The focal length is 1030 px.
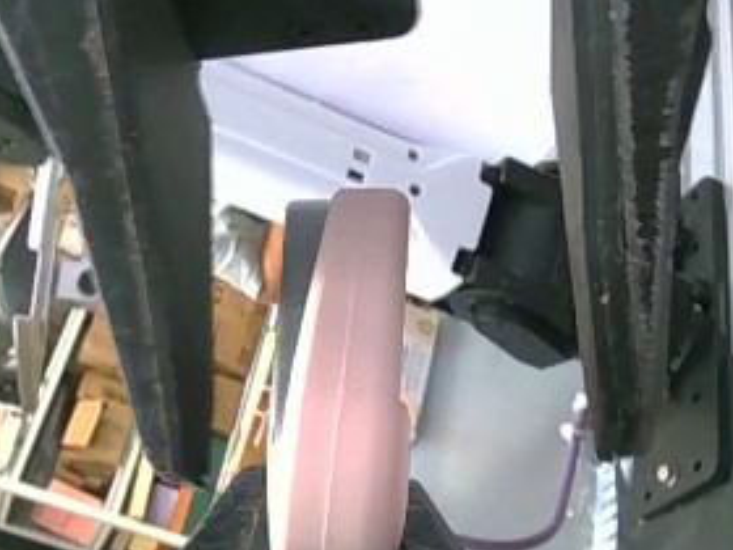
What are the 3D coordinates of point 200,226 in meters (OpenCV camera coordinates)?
(-0.024, -0.007, 0.147)

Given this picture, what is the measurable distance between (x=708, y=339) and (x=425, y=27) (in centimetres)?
38.3

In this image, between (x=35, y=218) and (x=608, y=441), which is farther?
(x=35, y=218)

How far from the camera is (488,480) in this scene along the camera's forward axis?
29.66 inches

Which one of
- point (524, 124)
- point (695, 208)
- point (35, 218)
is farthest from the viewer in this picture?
point (524, 124)

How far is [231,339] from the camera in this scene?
12.613 ft

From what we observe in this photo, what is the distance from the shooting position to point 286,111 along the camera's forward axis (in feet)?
1.64

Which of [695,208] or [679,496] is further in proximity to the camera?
[695,208]

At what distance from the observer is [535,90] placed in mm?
840

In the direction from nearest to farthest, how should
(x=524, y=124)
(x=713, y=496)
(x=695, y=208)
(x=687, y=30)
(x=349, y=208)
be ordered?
1. (x=687, y=30)
2. (x=349, y=208)
3. (x=713, y=496)
4. (x=695, y=208)
5. (x=524, y=124)

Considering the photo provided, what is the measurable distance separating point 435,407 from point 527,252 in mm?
448

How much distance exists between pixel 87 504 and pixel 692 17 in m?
3.41

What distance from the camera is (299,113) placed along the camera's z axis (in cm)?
50.1

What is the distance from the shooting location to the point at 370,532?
0.10 metres

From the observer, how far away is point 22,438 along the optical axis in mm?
3266

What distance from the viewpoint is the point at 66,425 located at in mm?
3479

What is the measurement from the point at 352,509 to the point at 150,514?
11.334 ft

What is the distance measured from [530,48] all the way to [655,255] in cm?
72.0

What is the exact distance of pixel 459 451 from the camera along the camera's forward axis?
0.83 m

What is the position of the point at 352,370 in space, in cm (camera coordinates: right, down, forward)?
(-0.2, 1.0, 11.0)

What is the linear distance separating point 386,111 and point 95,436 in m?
2.82

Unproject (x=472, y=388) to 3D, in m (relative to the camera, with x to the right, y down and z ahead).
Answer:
(0.089, 0.096, 0.857)

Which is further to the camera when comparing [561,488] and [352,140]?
[561,488]
